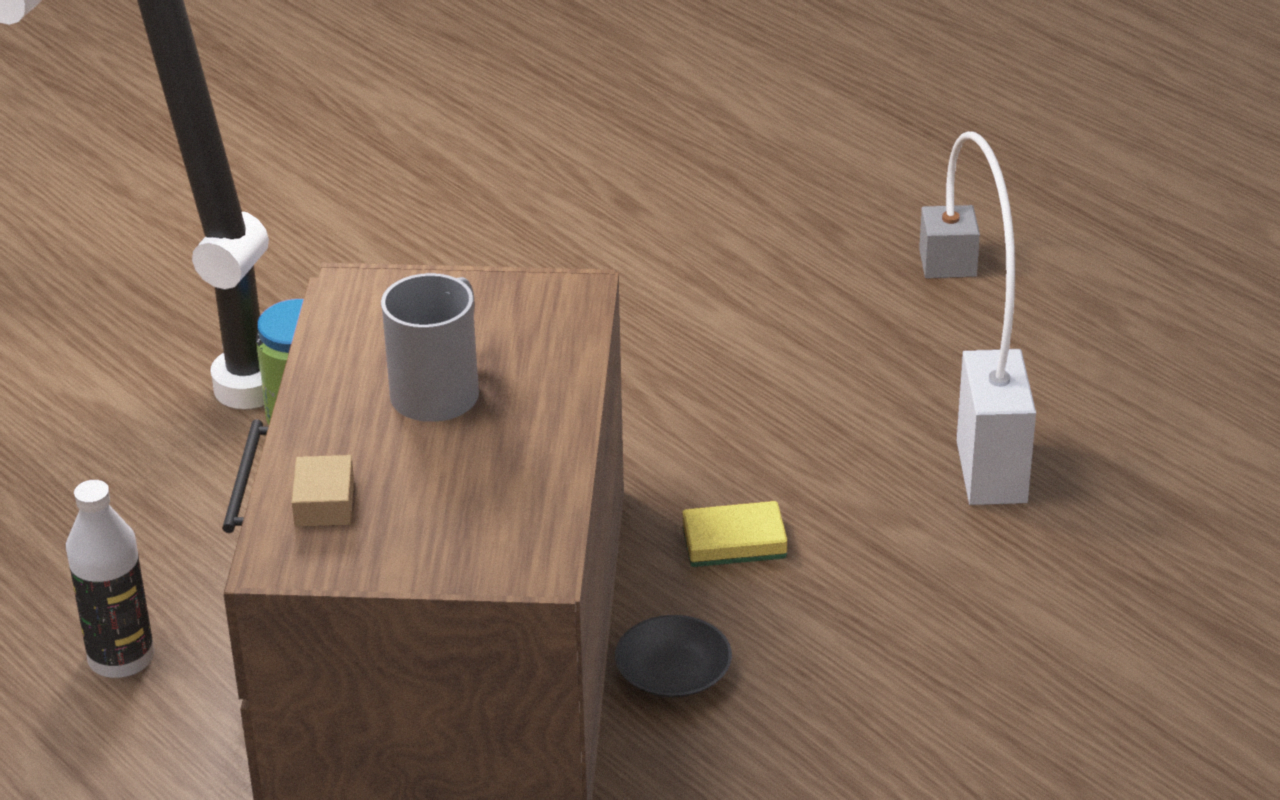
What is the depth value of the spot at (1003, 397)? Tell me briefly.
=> It's about 2.68 metres away.
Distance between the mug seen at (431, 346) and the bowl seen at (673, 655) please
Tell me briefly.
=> 0.41 metres
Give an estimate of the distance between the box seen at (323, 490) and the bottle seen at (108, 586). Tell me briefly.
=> roughly 0.30 metres
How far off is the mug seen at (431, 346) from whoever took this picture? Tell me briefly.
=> I'd say 2.36 metres.
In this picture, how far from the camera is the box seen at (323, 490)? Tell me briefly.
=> About 2.30 metres from the camera.
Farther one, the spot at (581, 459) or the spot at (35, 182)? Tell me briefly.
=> That's the spot at (35, 182).
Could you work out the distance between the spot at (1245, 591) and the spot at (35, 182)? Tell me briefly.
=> It comes to 1.49 metres.
